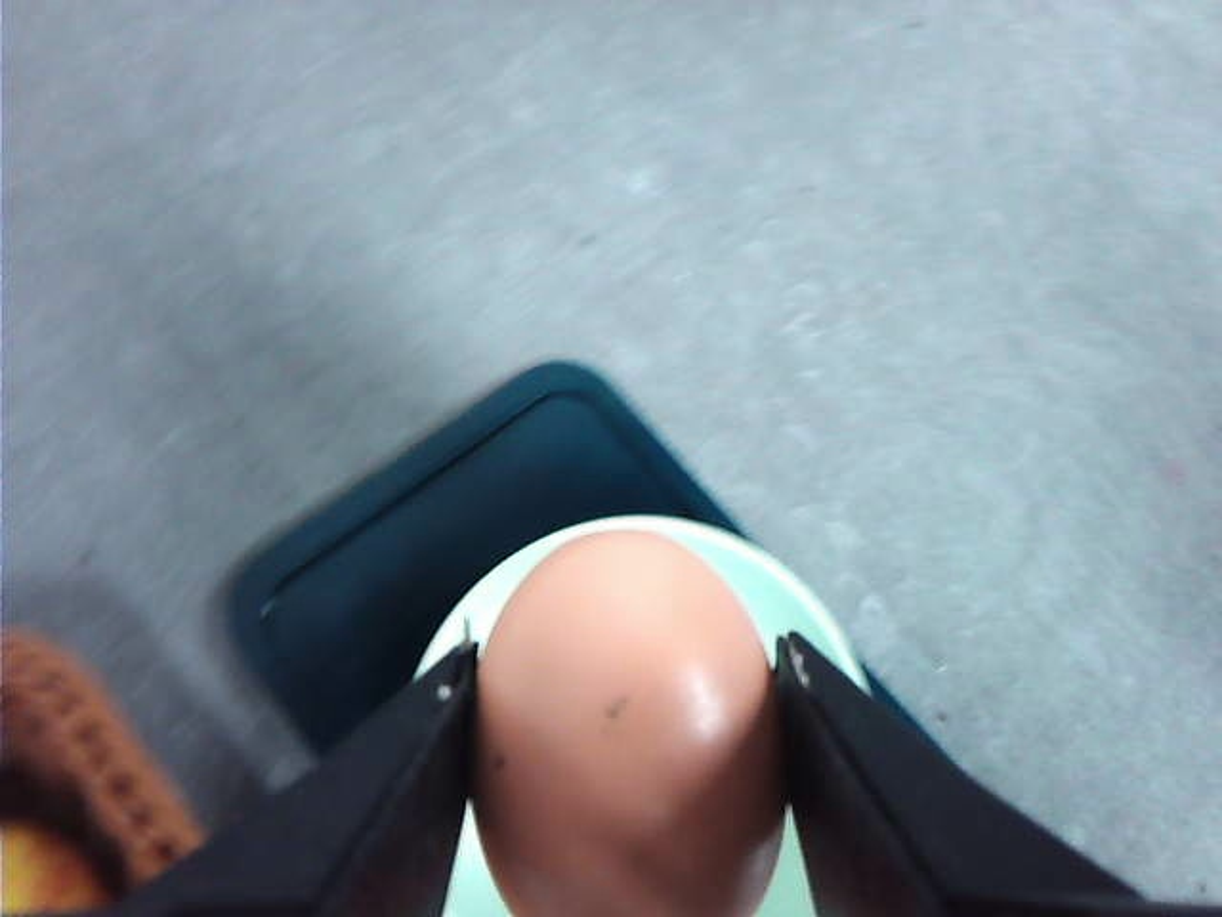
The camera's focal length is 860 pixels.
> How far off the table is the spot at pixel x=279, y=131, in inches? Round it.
0
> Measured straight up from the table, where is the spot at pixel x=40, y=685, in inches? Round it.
3
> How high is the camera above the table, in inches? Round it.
13
